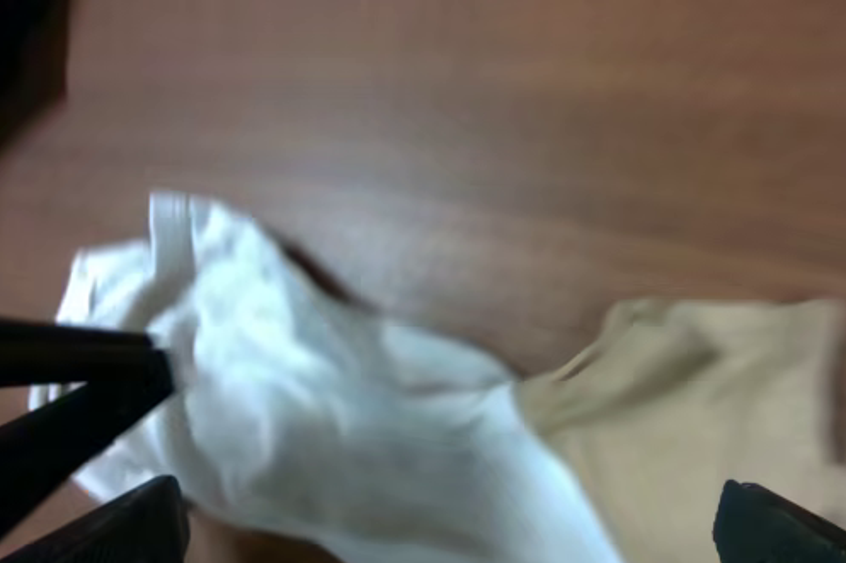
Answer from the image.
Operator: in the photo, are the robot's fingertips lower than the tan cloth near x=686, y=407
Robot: Yes.
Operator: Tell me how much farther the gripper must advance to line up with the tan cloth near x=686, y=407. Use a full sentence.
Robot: Only counting the approach direction, the tan cloth is forward of the fingertip plane by 7.5 centimeters.
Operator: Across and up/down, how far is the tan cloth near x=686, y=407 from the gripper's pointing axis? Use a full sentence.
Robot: To line the gripper up with the tan cloth near x=686, y=407 in its own frame, it should move 7.0 centimeters right and 3.1 centimeters down.
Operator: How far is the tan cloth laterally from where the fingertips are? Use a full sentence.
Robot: The left/right displacement of the tan cloth relative to the tool tip is 7.0 centimeters right.
